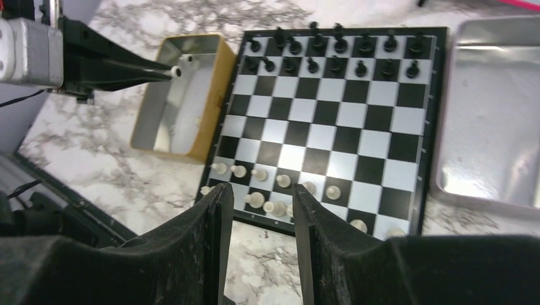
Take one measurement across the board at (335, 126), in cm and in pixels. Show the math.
Actual size ≈ 27.3 cm
Edge pixels: (221, 114), (433, 138)
Size in pixels = √((433 - 221)² + (138 - 114)²) = 213 px
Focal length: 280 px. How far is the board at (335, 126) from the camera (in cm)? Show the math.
Depth = focal length × actual size / size in pixels = 280 × 27.3 / 213 = 35.9 cm
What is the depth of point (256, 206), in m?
0.34
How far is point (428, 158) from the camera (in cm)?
29.7
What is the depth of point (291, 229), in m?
0.33
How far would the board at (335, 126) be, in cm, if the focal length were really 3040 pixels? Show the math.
Depth = focal length × actual size / size in pixels = 3040 × 27.3 / 213 = 389.6 cm
